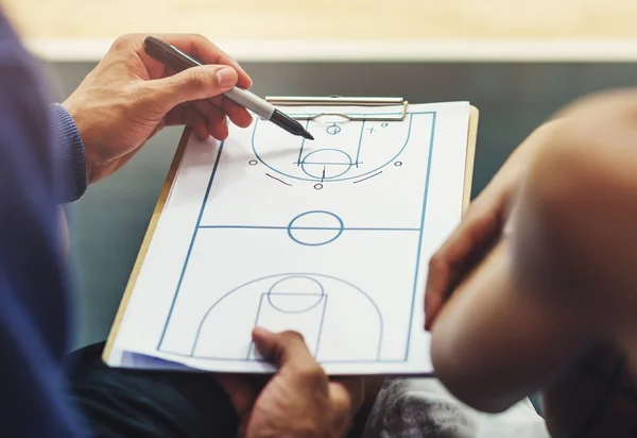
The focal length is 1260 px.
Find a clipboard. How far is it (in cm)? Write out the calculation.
Pixel: (299, 117)
Edge pixels: (108, 334), (475, 107)
Apparent size = sqrt((475 - 108)**2 + (334 - 107)**2) = 432 px
True size ~ 32.5 cm
Distance from the camera = focal length * true size / apparent size = 1260 * 32.5 / 432 = 94.8 cm
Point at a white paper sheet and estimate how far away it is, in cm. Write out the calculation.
Pixel: (303, 242)
Edge pixels: (108, 360), (465, 156)
Apparent size = sqrt((465 - 108)**2 + (360 - 156)**2) = 411 px
True size ~ 27.2 cm
Distance from the camera = focal length * true size / apparent size = 1260 * 27.2 / 411 = 83.4 cm
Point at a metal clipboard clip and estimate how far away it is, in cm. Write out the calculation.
Pixel: (342, 103)
Edge pixels: (265, 99), (406, 110)
Apparent size = sqrt((406 - 265)**2 + (110 - 99)**2) = 141 px
True size ~ 10.7 cm
Distance from the camera = focal length * true size / apparent size = 1260 * 10.7 / 141 = 95.6 cm
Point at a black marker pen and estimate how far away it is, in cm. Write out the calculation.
Pixel: (234, 94)
Edge pixels: (144, 40), (312, 138)
Apparent size = sqrt((312 - 144)**2 + (138 - 40)**2) = 194 px
True size ~ 14.2 cm
Distance from the camera = focal length * true size / apparent size = 1260 * 14.2 / 194 = 92.2 cm
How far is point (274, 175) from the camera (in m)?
0.89
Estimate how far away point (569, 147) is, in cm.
60.5
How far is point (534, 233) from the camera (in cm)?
62.6
